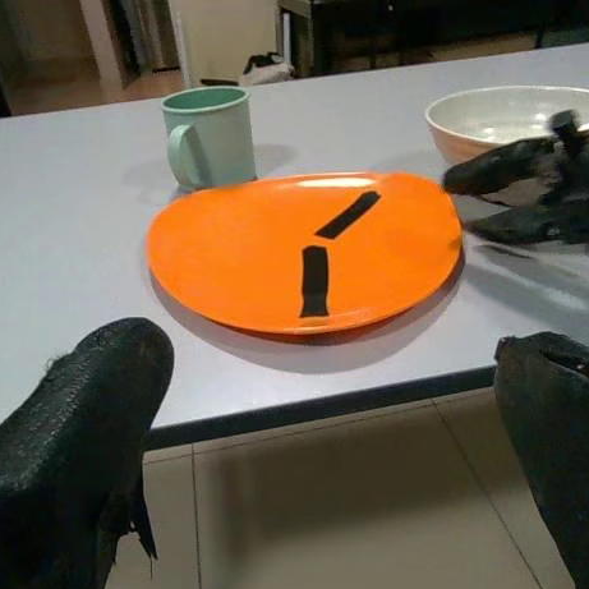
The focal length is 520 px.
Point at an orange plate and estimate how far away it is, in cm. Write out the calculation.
Position in the image: (311, 254)
Edges: (152, 272), (460, 237)
Size in the image = √((460 - 152)² + (272 - 237)²) = 310 px
Physical size ≈ 21.2 cm
Depth = focal length × physical size / size in the image = 520 × 21.2 / 310 = 35.6 cm
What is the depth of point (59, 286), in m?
0.369
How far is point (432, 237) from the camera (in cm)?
37.0
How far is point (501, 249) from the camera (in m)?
0.349
